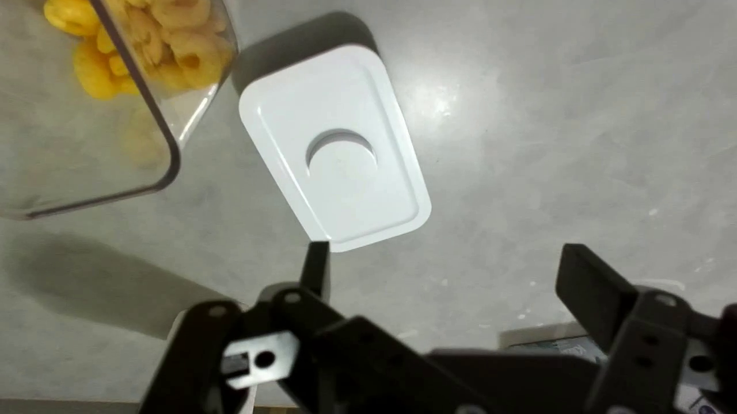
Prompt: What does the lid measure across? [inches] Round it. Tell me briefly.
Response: It measures about 4 inches.

